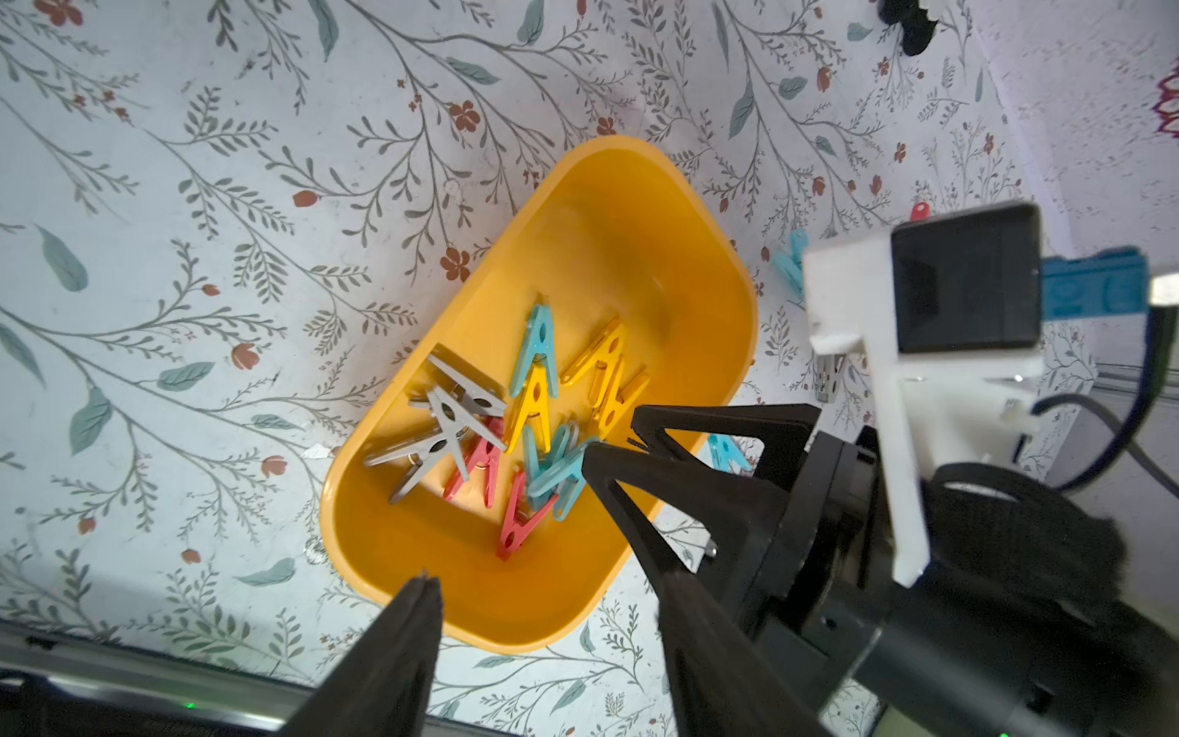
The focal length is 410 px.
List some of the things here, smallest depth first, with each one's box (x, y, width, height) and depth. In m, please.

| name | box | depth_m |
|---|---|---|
| gray clothespin | [427, 386, 79, 96] | 0.225 |
| gray clothespin | [364, 426, 87, 78] | 0.232 |
| gray clothespin | [408, 354, 99, 63] | 0.242 |
| red clothespin | [443, 418, 61, 91] | 0.245 |
| yellow clothespin | [505, 363, 46, 90] | 0.251 |
| red clothespin | [497, 469, 62, 92] | 0.261 |
| yellow plastic bin | [321, 136, 437, 517] | 0.263 |
| yellow clothespin | [560, 317, 67, 92] | 0.267 |
| yellow clothespin | [592, 357, 58, 83] | 0.278 |
| gray clothespin | [814, 354, 32, 50] | 0.383 |

